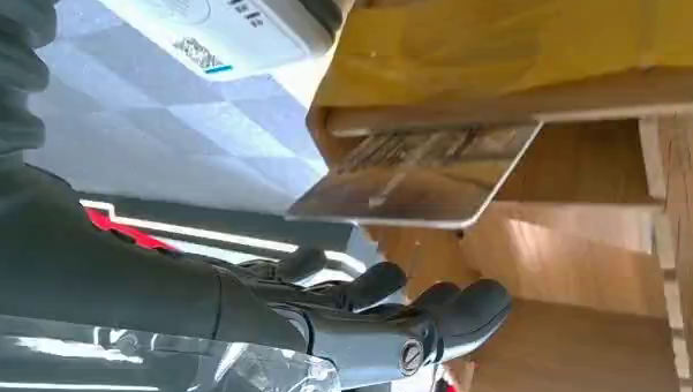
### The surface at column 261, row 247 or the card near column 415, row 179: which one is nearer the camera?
The card near column 415, row 179 is nearer the lens.

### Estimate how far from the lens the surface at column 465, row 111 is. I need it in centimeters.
Close to 13.1 cm.

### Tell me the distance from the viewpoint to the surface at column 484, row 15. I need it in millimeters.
I'd say 142 mm.

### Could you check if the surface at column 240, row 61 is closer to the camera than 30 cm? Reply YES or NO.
YES

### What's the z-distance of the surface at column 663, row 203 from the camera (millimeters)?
Somewhere near 115 mm.

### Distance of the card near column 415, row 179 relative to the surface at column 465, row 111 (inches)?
Roughly 1.1 in.

